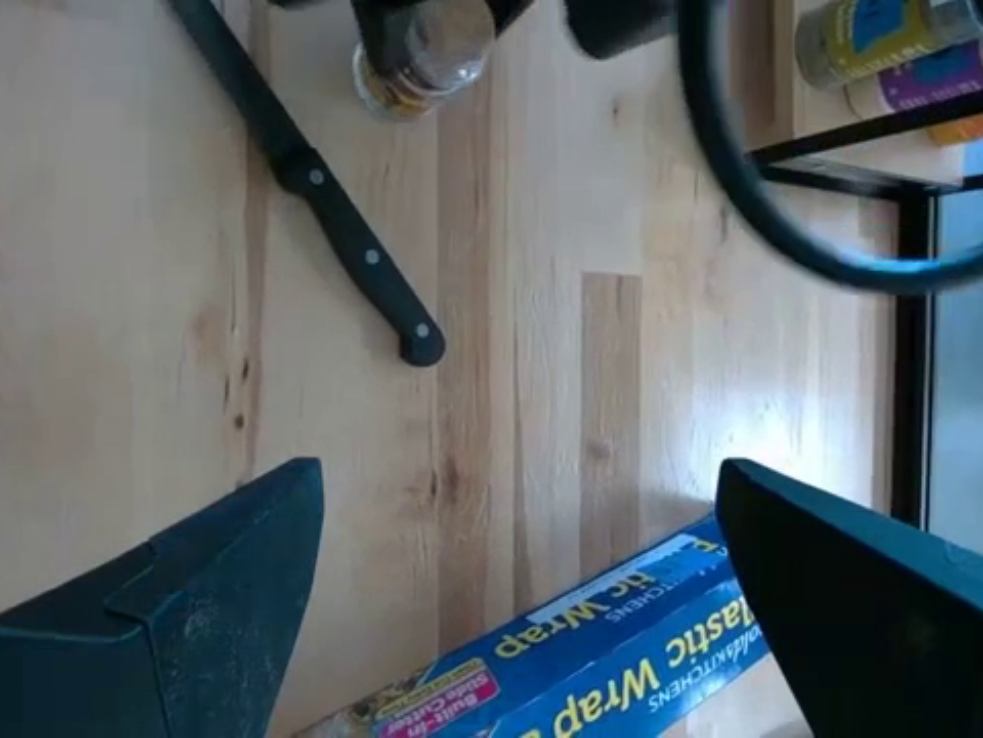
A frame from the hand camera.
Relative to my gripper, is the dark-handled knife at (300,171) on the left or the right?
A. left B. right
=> A.
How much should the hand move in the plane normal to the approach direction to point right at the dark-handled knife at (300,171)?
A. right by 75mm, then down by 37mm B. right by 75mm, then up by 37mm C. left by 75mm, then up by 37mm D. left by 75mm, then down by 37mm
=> C.
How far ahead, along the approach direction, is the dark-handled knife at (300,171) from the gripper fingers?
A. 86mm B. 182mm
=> B.
